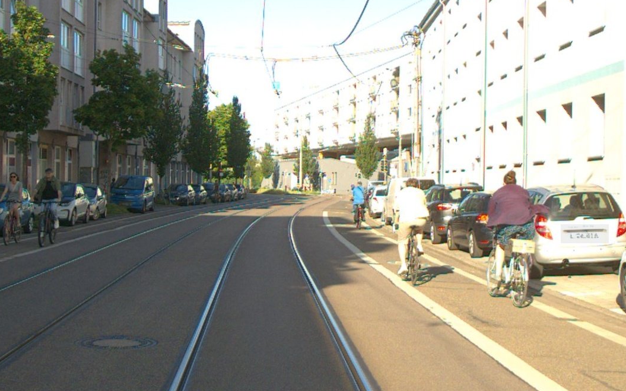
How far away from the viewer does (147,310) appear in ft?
37.2

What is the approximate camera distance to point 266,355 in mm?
8699

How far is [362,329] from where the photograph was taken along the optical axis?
1031 cm

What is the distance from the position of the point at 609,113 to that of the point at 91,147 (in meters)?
37.4

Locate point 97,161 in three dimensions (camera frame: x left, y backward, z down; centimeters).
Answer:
(1397, -6124, -213)

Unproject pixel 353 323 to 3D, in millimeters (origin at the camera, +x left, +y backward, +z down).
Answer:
(-450, -10731, 1350)

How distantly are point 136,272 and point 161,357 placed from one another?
7.98 meters

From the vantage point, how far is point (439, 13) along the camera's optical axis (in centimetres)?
5263

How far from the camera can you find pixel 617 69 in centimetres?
2336

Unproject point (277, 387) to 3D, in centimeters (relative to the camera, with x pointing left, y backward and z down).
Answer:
(27, -727, 138)

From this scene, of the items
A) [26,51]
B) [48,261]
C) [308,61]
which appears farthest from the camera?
[308,61]

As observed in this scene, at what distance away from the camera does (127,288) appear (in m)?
13.7

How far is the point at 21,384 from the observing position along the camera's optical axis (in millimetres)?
7153

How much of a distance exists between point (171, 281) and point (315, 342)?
19.1ft

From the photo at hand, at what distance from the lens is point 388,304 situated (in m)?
12.6

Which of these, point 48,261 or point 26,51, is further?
point 26,51

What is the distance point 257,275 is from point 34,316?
19.1ft

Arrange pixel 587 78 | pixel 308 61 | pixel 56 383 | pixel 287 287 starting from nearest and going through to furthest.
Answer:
1. pixel 56 383
2. pixel 287 287
3. pixel 587 78
4. pixel 308 61

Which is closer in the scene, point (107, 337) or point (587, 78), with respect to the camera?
point (107, 337)

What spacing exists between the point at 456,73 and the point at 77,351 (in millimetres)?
39779

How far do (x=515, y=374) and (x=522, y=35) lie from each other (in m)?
26.0

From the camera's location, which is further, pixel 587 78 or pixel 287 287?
pixel 587 78

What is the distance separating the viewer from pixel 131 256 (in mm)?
19346
